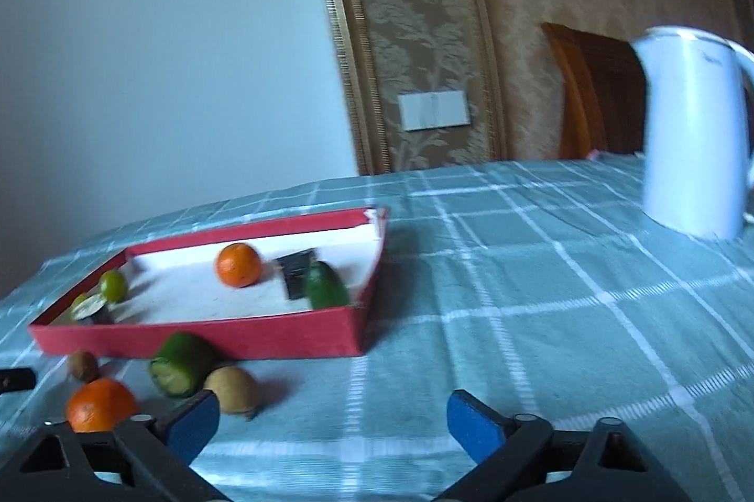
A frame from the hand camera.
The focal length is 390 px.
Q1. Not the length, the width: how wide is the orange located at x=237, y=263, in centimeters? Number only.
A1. 4.0

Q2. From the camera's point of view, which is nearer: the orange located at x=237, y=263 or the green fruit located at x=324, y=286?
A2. green fruit

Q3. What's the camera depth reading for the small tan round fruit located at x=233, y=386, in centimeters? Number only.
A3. 19.6

